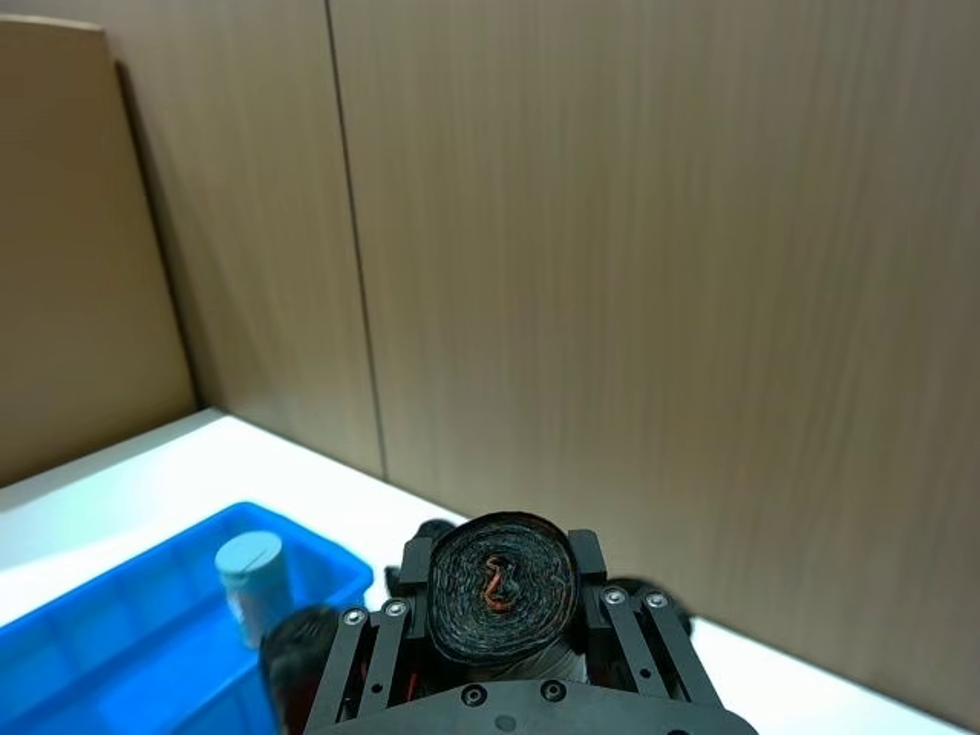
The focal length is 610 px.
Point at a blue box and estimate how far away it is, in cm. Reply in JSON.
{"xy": [92, 674], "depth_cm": 45.0}
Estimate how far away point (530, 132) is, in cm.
44.5
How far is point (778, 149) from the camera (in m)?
0.350
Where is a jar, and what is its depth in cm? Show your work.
Position in the image: (248, 581)
Edges: (227, 598), (287, 576)
Span in pixels = sqrt((287 - 227)^2 + (598 - 576)^2) = 64 px
Physical span ≈ 4.5 cm
Depth = focal length * physical span / span in pixels = 610 * 4.5 / 64 = 42.9 cm
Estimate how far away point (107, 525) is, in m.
0.641
